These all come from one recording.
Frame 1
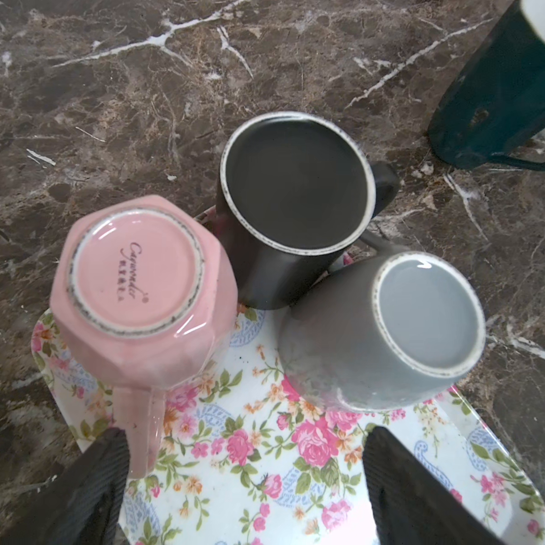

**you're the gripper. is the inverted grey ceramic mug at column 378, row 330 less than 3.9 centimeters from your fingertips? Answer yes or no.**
No.

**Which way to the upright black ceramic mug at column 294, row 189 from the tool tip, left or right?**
Right.

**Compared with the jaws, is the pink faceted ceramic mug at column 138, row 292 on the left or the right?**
Left.

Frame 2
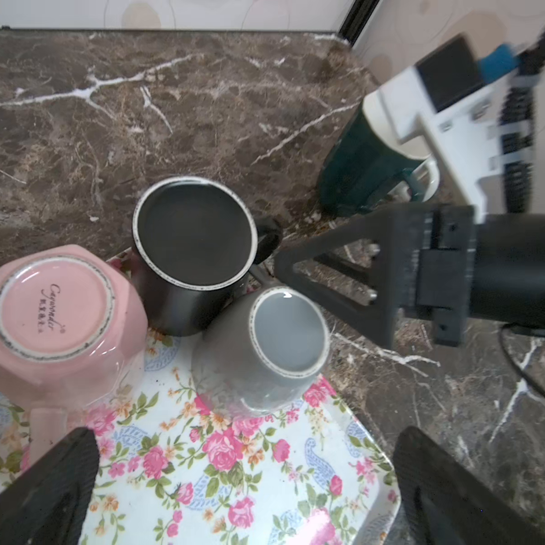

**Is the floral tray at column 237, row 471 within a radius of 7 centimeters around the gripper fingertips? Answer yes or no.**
No.

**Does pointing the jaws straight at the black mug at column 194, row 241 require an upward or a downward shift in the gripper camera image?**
Up.

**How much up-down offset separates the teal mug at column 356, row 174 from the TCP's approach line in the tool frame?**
Up by 3.1 centimeters.

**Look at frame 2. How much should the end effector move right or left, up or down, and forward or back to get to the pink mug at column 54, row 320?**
Left by 8.4 centimeters, up by 0.9 centimeters, forward by 5.2 centimeters.

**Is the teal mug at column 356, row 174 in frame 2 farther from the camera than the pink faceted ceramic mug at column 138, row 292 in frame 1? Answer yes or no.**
Yes.

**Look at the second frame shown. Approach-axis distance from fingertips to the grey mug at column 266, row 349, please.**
7.2 centimeters.

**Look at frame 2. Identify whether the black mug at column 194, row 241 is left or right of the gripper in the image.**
Left.

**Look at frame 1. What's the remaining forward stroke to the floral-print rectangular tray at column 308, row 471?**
6.0 centimeters.

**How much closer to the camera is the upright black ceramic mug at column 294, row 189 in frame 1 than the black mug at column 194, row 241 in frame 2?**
4.0 centimeters.

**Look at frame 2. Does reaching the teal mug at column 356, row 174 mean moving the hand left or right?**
Right.

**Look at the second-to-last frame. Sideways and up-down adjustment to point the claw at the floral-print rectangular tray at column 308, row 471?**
Right by 4.2 centimeters, down by 10.7 centimeters.

